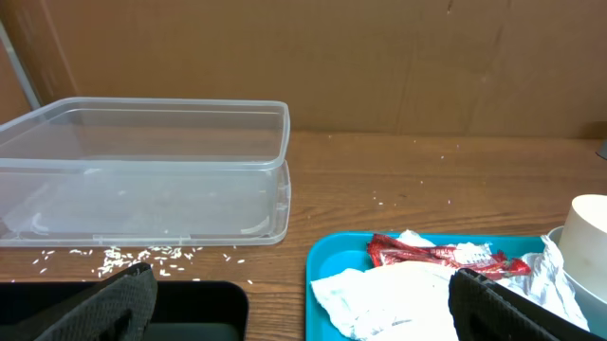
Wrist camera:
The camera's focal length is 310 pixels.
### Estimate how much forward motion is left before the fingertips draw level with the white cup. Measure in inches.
5.0 inches

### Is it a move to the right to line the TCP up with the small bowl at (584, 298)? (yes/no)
yes

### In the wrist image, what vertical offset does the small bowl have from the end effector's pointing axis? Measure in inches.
down 4.9 inches

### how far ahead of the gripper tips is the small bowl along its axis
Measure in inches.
4.0 inches

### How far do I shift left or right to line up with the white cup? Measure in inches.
right 8.9 inches

